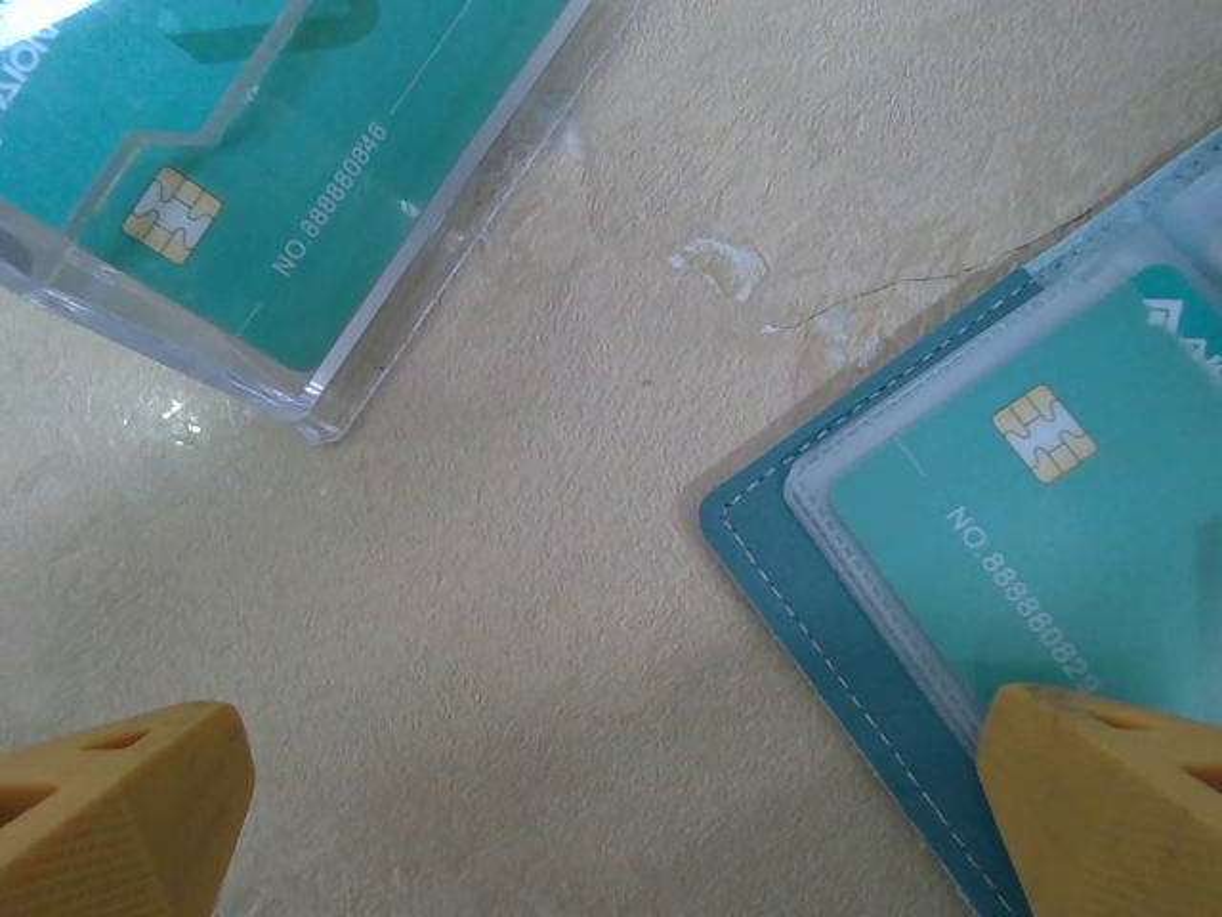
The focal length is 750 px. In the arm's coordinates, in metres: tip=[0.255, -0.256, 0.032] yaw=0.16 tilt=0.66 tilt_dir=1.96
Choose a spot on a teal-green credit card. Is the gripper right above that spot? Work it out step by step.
Teal-green credit card: at (1037, 516)
Spot straight below the gripper: (630, 705)
Error right in the picture ≈ 0.055 m
Error up in the picture ≈ 0.026 m
Picture right, in the arm's axes = (cos(yaw), sin(yaw)) = (cos(0.16), sin(0.16)) = (0.987, 0.159)
Picture up, in the arm's axes = (-sin(yaw), cos(yaw)) = (-0.159, 0.987)
Move = error right × picture right + error up × picture up = 0.055 × (0.987, 0.159) + 0.026 × (-0.159, 0.987) = (0.050, 0.034) m
New position = tip + move = (0.255, -0.256) + (0.050, 0.034) = (0.305, -0.222) m
Length of the move = √(0.050² + 0.034²) = 0.060 m
Lined up (within 0.02 m)? 0.060 ≥ 0.02, so no
